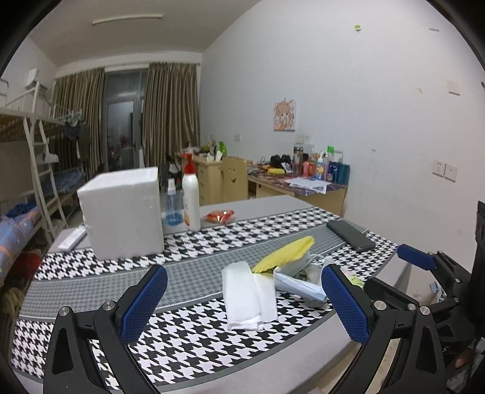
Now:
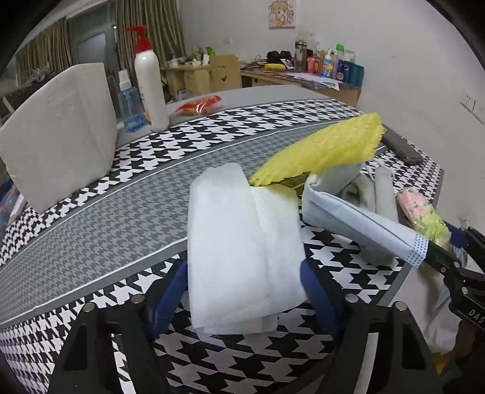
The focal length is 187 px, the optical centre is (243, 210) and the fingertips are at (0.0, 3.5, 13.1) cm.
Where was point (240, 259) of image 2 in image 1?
[245, 299]
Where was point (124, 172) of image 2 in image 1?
[175, 254]
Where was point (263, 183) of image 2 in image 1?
[258, 272]
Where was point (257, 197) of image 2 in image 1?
[255, 277]
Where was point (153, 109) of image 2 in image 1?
[192, 216]
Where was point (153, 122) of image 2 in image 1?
[191, 224]
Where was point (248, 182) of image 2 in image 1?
[251, 271]
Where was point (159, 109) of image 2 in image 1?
[196, 216]
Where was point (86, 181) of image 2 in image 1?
[146, 252]
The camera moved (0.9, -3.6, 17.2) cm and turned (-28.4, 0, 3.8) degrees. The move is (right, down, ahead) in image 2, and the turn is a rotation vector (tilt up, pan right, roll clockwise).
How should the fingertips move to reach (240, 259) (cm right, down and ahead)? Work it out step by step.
In image 1: (245, 299)
Lens distortion: too large to triangulate
Estimated depth ≈ 11.1 cm
Right of the camera = (x − centre x) × depth / focal length = (240 − 243) × 11.1 / 187 = -0.2 cm
Down from the camera = (y − centre y) × depth / focal length = (259 − 210) × 11.1 / 187 = 2.9 cm
Offset = (right, down, depth) − fingertips = (-0.2, 2.9, 11.1) − (0.0, 3.5, 13.1) = (-0.2, -0.6, -2.0) cm
Between the fingers? maybe
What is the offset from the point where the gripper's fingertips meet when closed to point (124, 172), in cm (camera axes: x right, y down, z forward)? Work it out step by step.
In image 1: (175, 254)
Lens distortion: too large to triangulate
Estimated depth ≈ 20.3 cm
Right of the camera ≈ -15.5 cm
Down from the camera ≈ -5.0 cm
Offset = (right, down, depth) − fingertips = (-15.5, -5.0, 20.3) − (0.0, 3.5, 13.1) = (-15.5, -8.5, 7.2) cm
Between the fingers? no
